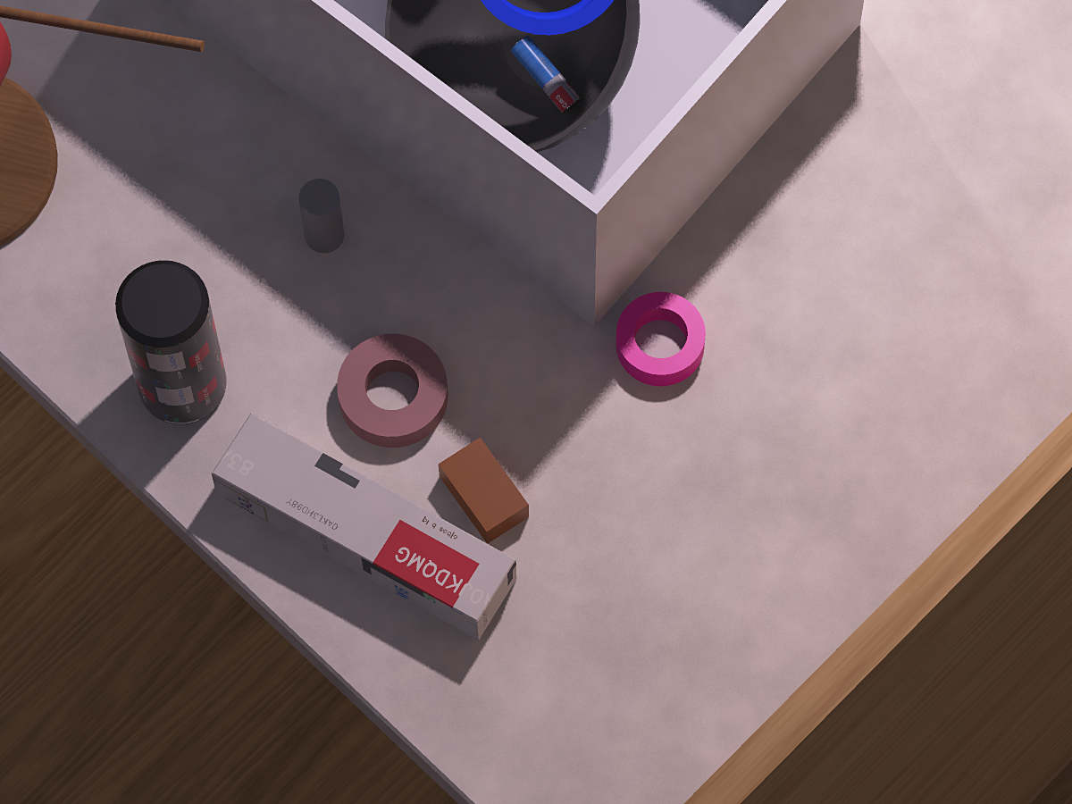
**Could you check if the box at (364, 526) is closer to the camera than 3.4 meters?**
yep

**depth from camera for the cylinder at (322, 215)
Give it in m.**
It's 2.3 meters away.

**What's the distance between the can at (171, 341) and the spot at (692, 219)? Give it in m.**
About 0.4 meters.

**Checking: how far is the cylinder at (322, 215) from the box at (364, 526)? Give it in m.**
Just about 0.2 meters.

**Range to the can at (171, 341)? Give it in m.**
Close to 2.2 meters.

